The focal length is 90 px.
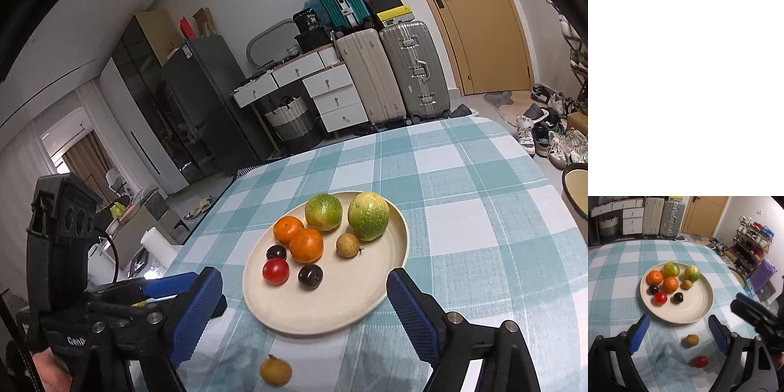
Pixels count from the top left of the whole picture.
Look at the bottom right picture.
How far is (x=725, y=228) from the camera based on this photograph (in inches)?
74.46

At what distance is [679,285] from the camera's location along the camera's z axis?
0.299 m

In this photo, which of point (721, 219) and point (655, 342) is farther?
point (721, 219)

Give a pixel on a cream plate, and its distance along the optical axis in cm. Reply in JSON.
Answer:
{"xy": [696, 313], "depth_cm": 25.4}

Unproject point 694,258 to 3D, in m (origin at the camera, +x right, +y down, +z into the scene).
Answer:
(0.042, -0.175, 0.434)

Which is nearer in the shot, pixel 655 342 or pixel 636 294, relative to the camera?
pixel 655 342

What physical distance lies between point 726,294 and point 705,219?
2518mm

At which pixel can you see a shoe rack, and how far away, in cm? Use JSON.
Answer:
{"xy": [752, 245], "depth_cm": 124.7}

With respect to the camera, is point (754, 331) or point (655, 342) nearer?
point (655, 342)

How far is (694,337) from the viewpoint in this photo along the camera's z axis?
194mm

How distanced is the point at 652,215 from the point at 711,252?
4.701ft

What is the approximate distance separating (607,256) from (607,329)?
33.1cm

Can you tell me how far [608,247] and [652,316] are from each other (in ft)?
1.527

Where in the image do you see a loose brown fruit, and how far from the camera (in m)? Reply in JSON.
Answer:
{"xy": [691, 340], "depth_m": 0.188}

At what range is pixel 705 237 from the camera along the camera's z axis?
2362 millimetres

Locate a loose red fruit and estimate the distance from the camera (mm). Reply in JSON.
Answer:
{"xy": [700, 361], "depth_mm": 164}

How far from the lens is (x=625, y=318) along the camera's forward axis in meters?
0.191

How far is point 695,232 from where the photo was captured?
2169 millimetres

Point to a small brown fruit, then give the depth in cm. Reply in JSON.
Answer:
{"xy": [687, 284], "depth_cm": 28.4}

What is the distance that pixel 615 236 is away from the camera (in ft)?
3.607

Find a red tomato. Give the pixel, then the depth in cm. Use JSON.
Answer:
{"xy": [660, 298], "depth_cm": 22.3}

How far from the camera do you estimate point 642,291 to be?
22.3 cm

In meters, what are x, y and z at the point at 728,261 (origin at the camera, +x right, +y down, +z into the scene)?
(0.799, -0.597, 1.529)
